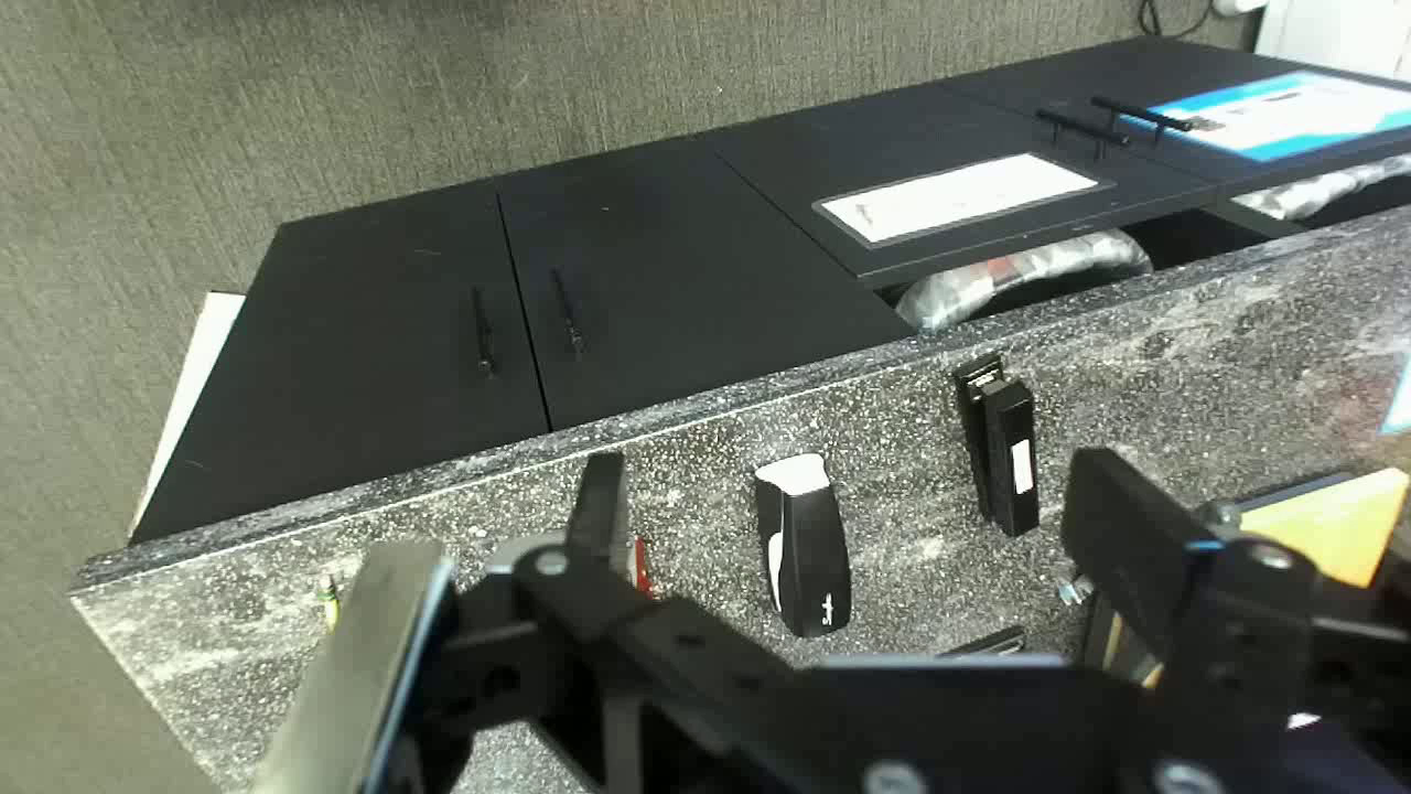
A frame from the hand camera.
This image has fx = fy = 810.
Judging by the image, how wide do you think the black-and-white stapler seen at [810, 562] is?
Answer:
About 6.1 cm.
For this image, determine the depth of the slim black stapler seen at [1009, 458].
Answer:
About 58.8 cm.
